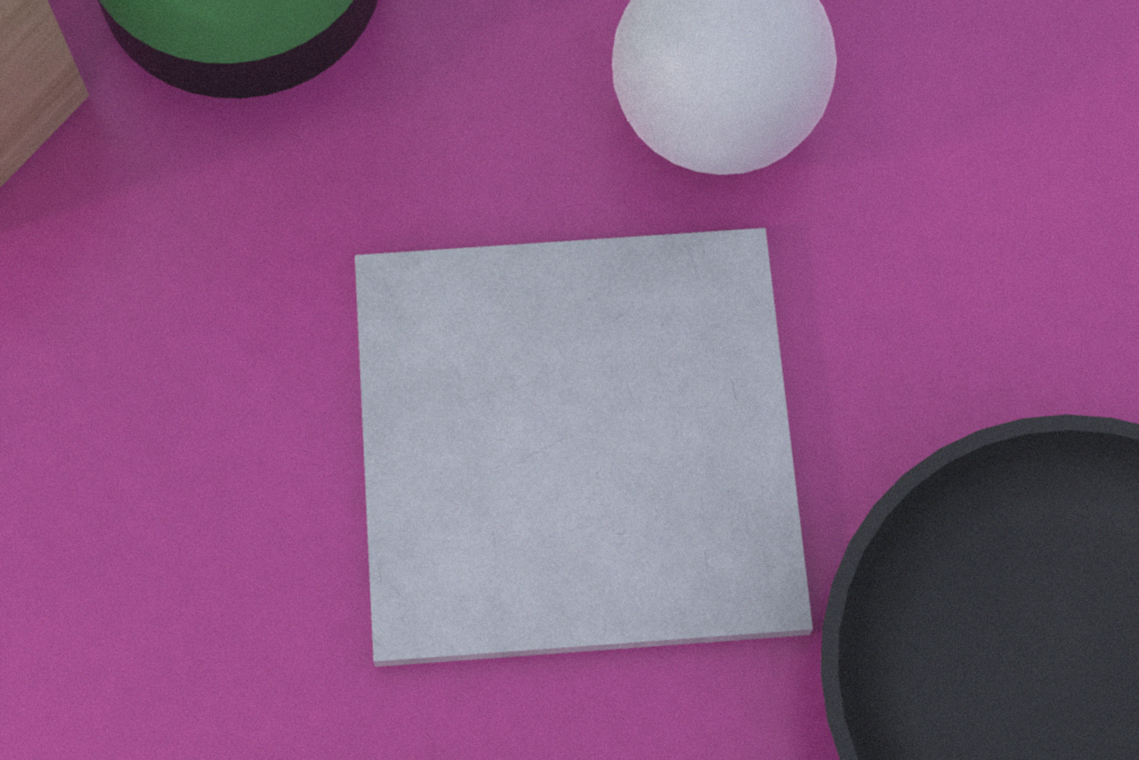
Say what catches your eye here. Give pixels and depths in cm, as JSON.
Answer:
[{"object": "ball", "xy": [723, 78], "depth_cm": 38.5}]

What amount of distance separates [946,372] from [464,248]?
0.10 metres

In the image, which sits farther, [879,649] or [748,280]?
[748,280]

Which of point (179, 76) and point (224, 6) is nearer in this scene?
point (224, 6)

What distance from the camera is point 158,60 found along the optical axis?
417mm

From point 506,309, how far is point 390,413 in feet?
0.10

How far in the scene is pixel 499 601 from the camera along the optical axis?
38.6cm

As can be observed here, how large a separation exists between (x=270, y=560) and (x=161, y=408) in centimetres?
3.7

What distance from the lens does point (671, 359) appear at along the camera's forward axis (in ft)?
1.32

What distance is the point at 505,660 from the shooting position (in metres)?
0.39

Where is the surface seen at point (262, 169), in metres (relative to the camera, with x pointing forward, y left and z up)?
(0.420, 0.061, 0.042)

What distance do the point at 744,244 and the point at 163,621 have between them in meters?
0.13

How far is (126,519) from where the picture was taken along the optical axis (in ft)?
1.30

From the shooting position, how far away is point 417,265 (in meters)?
0.41

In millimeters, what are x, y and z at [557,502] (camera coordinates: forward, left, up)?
(393, 2, -23)

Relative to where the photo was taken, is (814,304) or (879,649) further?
(814,304)

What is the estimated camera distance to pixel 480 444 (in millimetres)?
396

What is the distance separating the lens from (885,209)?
0.42m
